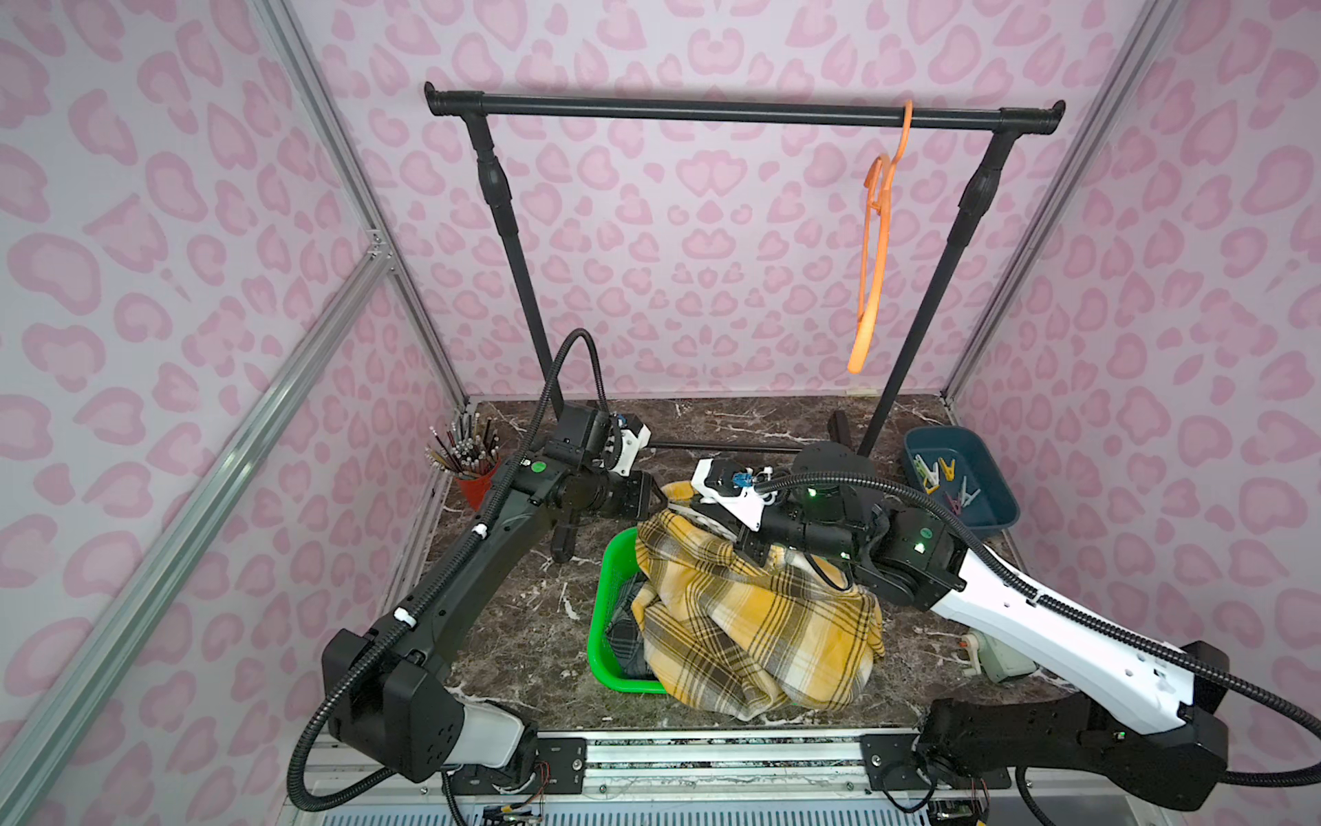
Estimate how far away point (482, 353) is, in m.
1.185
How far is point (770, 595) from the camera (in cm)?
71.7
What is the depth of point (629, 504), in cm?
68.7
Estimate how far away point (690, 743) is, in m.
0.783
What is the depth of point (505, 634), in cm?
88.6
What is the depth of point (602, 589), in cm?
83.0
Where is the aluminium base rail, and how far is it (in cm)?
(627, 769), 76.5 cm
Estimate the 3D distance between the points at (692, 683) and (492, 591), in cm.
35.5
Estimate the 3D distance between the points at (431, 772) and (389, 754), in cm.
3.9
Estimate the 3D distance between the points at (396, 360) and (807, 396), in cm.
90.7
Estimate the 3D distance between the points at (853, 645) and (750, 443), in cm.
58.3
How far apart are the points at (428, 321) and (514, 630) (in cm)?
65.8
